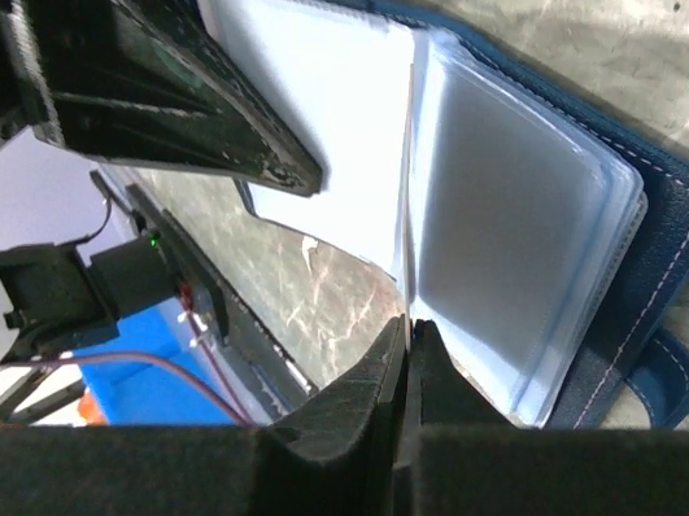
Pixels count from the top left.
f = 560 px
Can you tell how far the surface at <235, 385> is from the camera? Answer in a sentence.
The picture puts the surface at <235, 385> at a depth of 573 mm.
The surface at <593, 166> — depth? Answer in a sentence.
Looking through the camera, the surface at <593, 166> is about 113 mm away.
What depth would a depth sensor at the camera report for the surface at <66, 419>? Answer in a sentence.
The surface at <66, 419> lies at roughly 1405 mm from the camera.
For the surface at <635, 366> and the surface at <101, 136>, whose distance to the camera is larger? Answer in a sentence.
In this photo, of the surface at <635, 366> and the surface at <101, 136>, the more distant one is the surface at <101, 136>.
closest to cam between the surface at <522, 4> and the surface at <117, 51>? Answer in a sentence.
From the camera's viewpoint, the closer of the surface at <522, 4> and the surface at <117, 51> is the surface at <522, 4>.
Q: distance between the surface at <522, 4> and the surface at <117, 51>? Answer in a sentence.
The distance from the surface at <522, 4> to the surface at <117, 51> is 122 mm.
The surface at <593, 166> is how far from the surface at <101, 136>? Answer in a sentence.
The distance separating the surface at <101, 136> and the surface at <593, 166> is roughly 156 mm.
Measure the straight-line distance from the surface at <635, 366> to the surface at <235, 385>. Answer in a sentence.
Measured in 3D, the distance from the surface at <635, 366> to the surface at <235, 385> is 491 mm.
